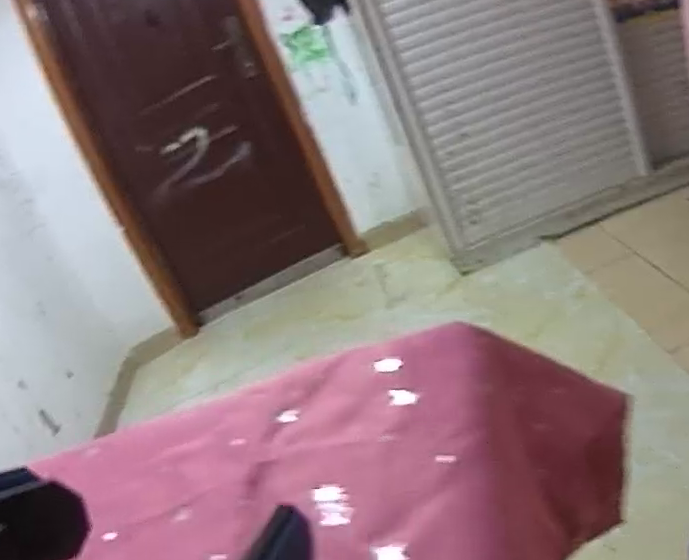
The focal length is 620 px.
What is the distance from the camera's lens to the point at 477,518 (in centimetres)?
21.5

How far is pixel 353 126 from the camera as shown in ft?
8.142

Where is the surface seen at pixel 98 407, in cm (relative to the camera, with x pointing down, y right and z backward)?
(46.2, -100.7, -229.9)

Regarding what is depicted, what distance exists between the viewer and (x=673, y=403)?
3.807ft

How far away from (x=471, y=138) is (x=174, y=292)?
4.775 ft

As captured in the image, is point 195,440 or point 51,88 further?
point 51,88

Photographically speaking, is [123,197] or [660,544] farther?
[123,197]

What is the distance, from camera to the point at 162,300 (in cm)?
265.8

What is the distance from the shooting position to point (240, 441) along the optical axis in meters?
0.332

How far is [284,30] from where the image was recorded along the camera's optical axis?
2.316 meters

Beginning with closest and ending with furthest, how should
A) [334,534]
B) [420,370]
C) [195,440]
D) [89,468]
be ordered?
[334,534], [420,370], [195,440], [89,468]

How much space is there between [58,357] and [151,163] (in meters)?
0.872

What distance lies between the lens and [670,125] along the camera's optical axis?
6.430 feet

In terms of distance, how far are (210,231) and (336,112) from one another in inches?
28.68

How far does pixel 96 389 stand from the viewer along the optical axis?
7.711 ft

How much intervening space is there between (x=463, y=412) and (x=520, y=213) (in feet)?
6.082

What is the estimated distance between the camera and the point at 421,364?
1.035 feet

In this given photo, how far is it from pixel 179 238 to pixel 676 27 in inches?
84.08

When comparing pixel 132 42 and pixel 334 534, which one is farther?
pixel 132 42

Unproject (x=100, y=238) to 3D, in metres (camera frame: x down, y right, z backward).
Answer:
(-0.206, -1.082, -2.561)

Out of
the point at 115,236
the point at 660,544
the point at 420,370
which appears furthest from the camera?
the point at 115,236

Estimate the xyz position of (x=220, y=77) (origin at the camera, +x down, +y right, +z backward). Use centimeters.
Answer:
(-82.7, -53.8, -241.2)

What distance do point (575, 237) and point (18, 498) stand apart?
6.750ft
